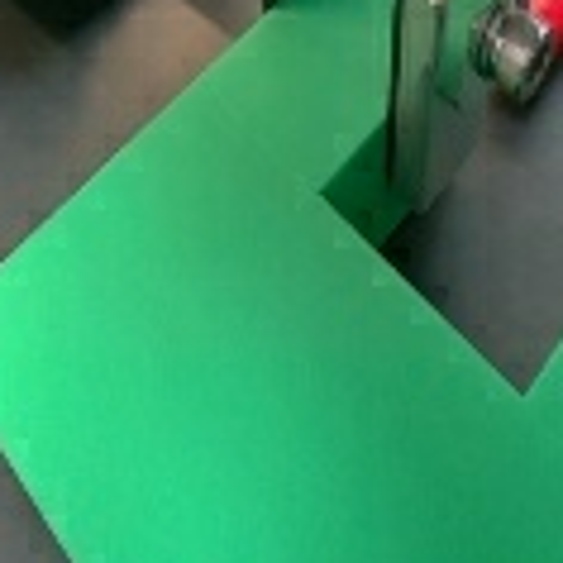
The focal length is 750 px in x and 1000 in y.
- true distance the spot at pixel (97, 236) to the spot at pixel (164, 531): 41 mm
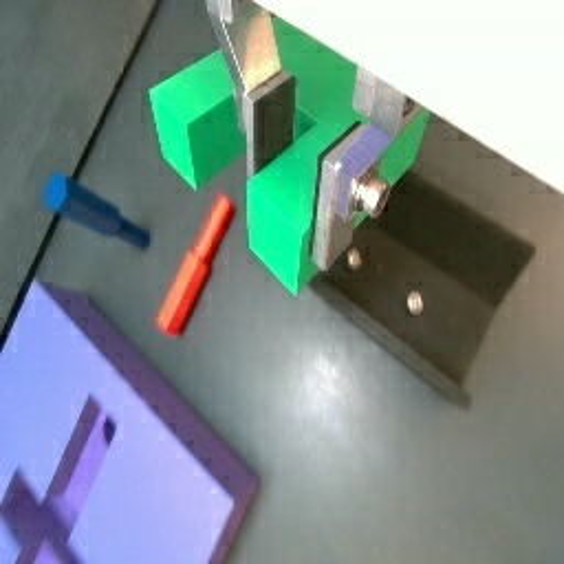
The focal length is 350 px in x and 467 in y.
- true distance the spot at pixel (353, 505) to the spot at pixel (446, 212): 170 mm
